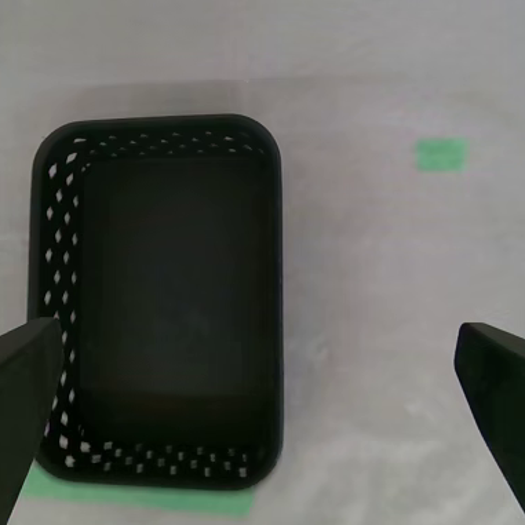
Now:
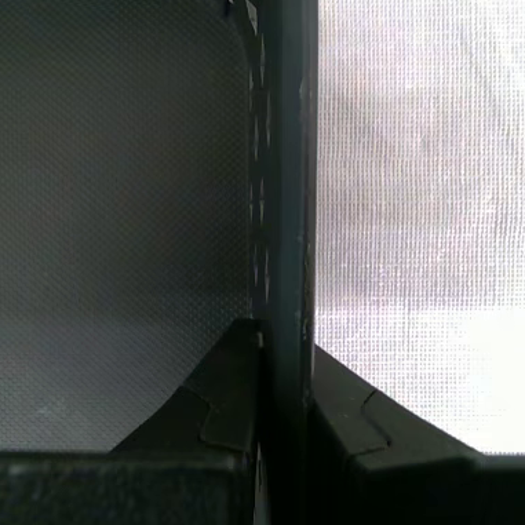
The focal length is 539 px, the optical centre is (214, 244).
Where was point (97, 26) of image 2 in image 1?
[221, 169]
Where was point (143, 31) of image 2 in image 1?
[239, 170]
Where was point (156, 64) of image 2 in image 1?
[243, 183]
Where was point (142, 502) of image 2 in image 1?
on the gripper
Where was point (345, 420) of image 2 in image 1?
on the gripper
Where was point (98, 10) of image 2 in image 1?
[222, 163]
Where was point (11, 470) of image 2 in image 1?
on the gripper
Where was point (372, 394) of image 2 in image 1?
on the gripper
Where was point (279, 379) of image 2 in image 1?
on the gripper
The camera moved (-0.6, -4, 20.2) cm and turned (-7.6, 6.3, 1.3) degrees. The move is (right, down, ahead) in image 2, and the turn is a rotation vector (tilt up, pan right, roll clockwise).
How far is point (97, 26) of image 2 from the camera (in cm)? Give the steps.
In image 1: (221, 169)
Lens distortion: small
With the camera's turn undone = (221, 169) rotated by (7.6, -6.3, -1.3) degrees = (158, 94)
Parallax in y = 94 - 26 = 68 px
Pixels from centre = 94 - 244 = -150 px
Depth = (focal length * move down - pixels from centre * move ahead) / parallax = (539 * (-4) - (-150) * 20.2) / 68 = (-2156 - (-3030)) / 68 = 874 / 68 = 12.9 cm
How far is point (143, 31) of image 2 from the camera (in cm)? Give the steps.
In image 1: (239, 170)
Lens distortion: small
With the camera's turn undone = (239, 170) rotated by (7.6, -6.3, -1.3) degrees = (177, 95)
Parallax in y = 95 - 31 = 64 px
Pixels from centre = 95 - 244 = -149 px
Depth = (focal length * move down - pixels from centre * move ahead) / parallax = (539 * (-4) - (-149) * 20.2) / 64 = (-2156 - (-3009.8)) / 64 = 853.8 / 64 = 13.3 cm
